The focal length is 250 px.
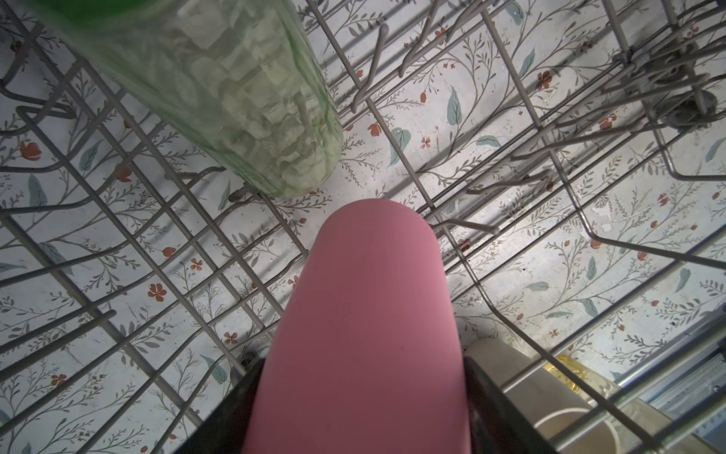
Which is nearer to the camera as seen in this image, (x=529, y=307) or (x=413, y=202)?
(x=413, y=202)

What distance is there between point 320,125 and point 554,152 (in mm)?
241

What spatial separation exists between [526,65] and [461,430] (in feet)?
0.940

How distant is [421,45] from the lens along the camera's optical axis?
0.739 feet

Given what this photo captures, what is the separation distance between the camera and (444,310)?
3.55 inches

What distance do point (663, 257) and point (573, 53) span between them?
227mm

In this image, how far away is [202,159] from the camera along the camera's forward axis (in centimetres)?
22.8

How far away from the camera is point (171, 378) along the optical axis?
0.254 meters

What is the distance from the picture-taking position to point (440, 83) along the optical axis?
9.24 inches

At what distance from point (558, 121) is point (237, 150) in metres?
0.286

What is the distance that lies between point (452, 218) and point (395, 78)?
13.4 centimetres

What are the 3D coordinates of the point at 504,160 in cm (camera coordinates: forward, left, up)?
(24.8, -13.8, 6.0)

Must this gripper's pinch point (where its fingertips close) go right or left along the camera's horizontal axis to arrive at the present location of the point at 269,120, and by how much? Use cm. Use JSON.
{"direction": "left", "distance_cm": 3.9}

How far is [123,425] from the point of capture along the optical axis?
0.257 metres

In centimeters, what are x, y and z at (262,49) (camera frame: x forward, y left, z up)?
(8.5, 3.4, 5.6)

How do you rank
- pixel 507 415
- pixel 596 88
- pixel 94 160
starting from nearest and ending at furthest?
pixel 507 415
pixel 94 160
pixel 596 88

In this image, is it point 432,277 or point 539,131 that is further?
point 539,131

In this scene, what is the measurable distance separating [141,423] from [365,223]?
329 mm

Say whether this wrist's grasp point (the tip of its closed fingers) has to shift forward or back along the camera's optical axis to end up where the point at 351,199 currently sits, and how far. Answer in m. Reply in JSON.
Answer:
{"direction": "forward", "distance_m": 0.149}

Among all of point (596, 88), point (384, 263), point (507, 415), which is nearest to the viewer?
point (507, 415)

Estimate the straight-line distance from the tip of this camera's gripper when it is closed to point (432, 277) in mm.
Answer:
43

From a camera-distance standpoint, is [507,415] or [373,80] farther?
[373,80]

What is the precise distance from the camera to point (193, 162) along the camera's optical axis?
0.228 m

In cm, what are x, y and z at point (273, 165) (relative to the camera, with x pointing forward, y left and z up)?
(13.9, 4.9, 3.1)

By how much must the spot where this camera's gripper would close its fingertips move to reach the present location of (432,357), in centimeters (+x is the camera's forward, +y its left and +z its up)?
(-2.1, -2.1, 1.6)

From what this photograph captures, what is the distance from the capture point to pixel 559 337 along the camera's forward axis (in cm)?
28.0

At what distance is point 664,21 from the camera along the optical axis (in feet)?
0.790
